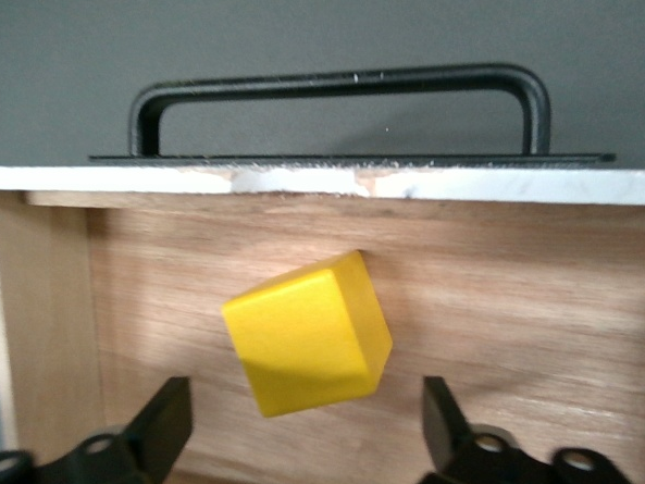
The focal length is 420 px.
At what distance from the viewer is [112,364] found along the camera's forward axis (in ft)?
0.806

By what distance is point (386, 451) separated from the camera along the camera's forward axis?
208 millimetres

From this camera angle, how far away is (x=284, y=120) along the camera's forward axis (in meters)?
0.314

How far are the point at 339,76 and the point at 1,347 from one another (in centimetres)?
19.5

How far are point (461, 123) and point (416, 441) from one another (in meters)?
0.200

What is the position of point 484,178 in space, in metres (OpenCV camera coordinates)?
(0.043, -0.017, 0.112)

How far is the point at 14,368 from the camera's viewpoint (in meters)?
0.199

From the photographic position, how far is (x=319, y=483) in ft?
0.727

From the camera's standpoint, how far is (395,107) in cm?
29.2

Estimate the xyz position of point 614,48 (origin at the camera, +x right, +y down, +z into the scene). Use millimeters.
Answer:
(176, -117, 251)

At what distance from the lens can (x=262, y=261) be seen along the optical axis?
0.208 metres

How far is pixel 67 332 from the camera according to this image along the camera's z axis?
22.6 cm

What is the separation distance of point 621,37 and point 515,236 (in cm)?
17.2

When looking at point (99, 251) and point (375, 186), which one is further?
point (99, 251)

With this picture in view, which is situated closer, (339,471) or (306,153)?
(339,471)

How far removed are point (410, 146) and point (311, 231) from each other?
0.435ft

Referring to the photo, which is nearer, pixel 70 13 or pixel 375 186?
pixel 375 186

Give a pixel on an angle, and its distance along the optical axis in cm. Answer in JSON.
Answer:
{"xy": [307, 333], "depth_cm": 15.2}
